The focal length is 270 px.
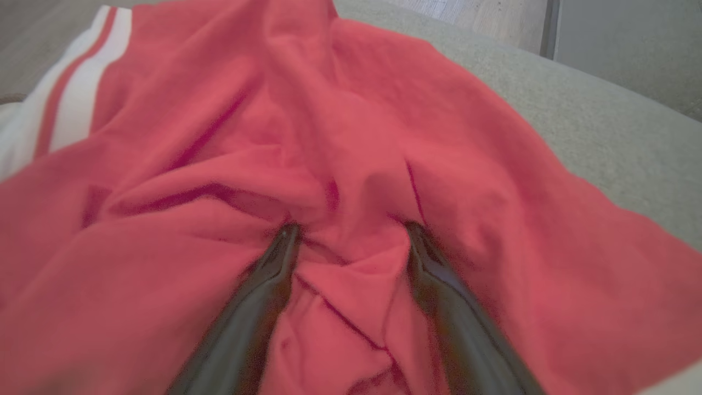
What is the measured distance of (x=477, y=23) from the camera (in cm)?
76.8

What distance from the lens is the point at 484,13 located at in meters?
0.789

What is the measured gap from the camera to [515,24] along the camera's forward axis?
763 millimetres

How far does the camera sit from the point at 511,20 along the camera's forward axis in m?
0.773

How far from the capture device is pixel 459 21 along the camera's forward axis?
75.6cm
